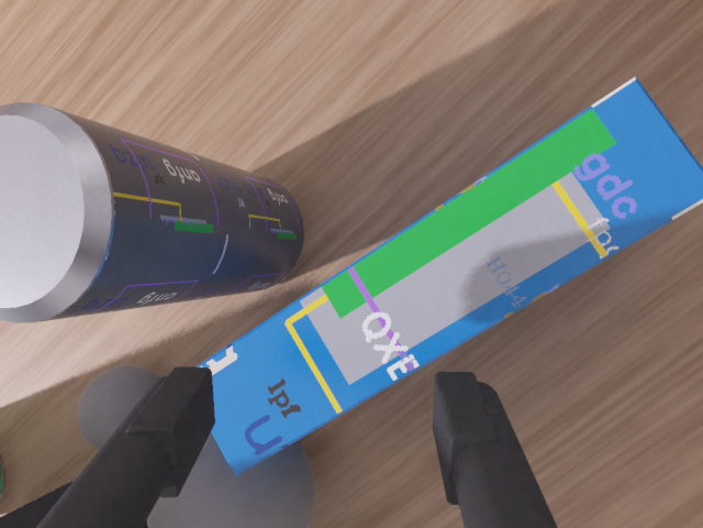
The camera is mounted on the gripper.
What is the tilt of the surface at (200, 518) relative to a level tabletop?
10°

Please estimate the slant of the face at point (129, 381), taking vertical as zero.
26°

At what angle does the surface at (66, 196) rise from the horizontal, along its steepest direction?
0°

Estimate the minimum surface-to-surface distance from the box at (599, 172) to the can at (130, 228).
23 mm

